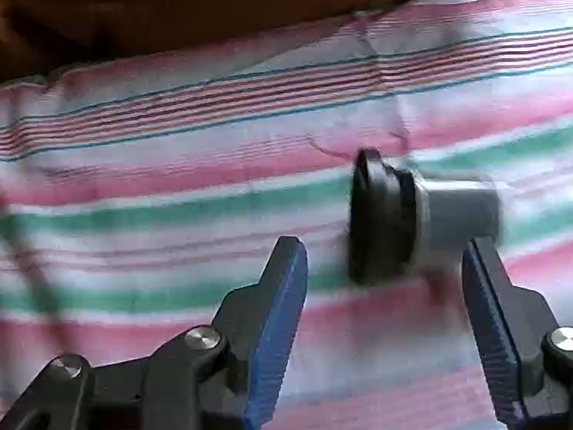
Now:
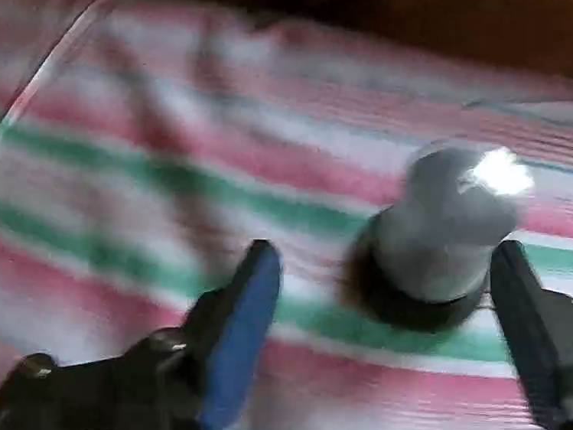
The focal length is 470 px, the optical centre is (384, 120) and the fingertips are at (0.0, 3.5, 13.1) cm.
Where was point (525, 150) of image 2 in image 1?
[263, 105]
